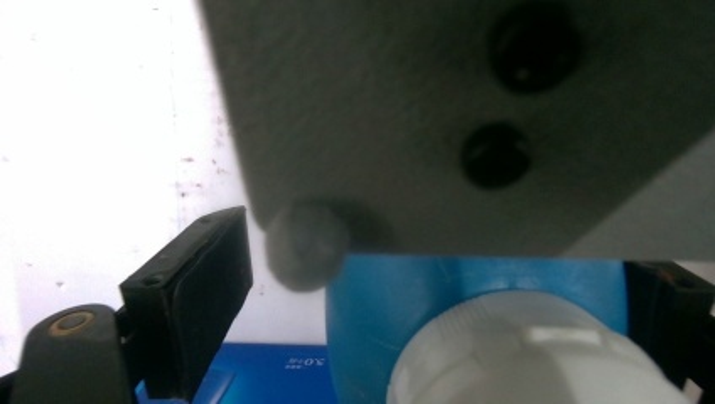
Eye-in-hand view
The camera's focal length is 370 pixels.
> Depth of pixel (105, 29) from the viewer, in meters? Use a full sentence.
The estimated depth of pixel (105, 29) from the camera is 0.302 m.
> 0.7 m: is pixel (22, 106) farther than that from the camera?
No
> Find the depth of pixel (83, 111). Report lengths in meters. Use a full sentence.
From the look of it, pixel (83, 111) is 0.314 m from the camera.
